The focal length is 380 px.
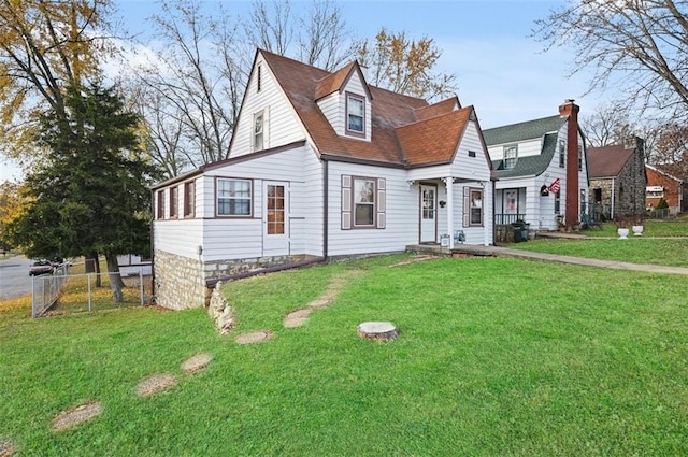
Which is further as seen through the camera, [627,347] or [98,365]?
[98,365]

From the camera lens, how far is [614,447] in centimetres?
285

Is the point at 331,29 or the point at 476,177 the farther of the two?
the point at 331,29

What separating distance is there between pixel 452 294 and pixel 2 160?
849 inches

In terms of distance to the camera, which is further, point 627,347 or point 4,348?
point 4,348

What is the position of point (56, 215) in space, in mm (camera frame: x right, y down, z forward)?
(-11348, -509, 15156)

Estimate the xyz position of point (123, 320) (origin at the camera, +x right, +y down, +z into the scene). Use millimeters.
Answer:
(-5914, 2475, 10281)

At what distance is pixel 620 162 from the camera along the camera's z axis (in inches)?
1089

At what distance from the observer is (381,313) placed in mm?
6090

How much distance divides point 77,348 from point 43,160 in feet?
50.4

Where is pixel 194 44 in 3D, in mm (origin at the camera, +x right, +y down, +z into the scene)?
(-9005, -11038, 23062)

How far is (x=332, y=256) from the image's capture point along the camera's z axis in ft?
38.7

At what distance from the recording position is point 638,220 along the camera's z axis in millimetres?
23234

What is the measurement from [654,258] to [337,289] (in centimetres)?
912

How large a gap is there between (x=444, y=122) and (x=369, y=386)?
11.7 metres

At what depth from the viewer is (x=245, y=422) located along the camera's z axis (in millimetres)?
3574

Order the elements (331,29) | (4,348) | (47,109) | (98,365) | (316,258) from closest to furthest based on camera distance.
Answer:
(98,365), (4,348), (316,258), (47,109), (331,29)

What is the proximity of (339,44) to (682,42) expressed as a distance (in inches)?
722

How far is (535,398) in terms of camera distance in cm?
354

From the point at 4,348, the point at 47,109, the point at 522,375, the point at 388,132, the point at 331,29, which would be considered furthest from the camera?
the point at 331,29

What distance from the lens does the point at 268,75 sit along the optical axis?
545 inches

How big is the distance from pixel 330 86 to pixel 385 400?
37.8 ft

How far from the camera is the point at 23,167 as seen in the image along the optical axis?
18109mm
